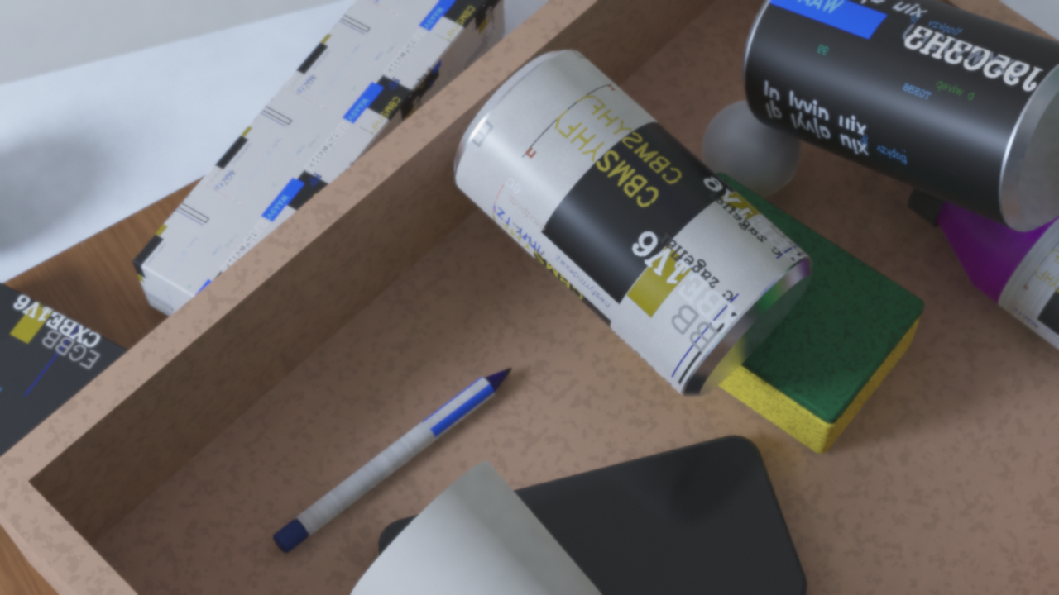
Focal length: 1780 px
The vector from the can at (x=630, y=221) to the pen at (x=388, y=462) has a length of 138 mm.
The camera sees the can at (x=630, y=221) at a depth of 607 mm.
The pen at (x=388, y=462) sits 667 mm from the camera.
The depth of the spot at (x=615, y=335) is 701 mm.
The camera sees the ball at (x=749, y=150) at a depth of 700 mm.
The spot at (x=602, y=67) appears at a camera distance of 735 mm.
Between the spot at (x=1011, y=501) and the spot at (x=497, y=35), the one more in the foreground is the spot at (x=1011, y=501).
